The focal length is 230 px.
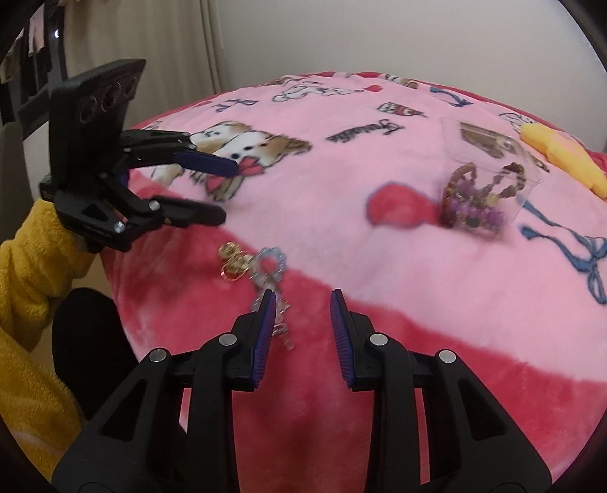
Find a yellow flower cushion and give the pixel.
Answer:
(557,151)

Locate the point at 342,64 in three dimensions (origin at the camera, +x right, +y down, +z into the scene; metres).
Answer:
(0.255, -1.104, 1.147)

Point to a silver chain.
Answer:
(268, 265)

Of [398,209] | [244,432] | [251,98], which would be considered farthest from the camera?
[251,98]

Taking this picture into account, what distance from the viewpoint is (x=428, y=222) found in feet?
0.578

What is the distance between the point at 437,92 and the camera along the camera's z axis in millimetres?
581

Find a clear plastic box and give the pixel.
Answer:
[481,198]

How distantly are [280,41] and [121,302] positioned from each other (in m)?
1.855

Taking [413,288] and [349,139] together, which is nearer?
[413,288]

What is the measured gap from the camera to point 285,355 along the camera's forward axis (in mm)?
127

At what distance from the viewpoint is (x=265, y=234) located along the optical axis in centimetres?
20.1

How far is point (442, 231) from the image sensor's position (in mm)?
168

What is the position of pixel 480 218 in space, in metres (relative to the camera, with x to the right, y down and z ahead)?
(0.156, -0.018, 0.158)

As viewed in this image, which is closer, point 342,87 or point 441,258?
point 441,258

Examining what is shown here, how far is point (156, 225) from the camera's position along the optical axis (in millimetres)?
129

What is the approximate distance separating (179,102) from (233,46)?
701 mm

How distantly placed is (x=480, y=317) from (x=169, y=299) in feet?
0.759

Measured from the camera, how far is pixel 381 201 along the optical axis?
197mm

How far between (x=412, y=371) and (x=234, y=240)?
176mm

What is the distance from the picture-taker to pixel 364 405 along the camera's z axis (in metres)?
0.097
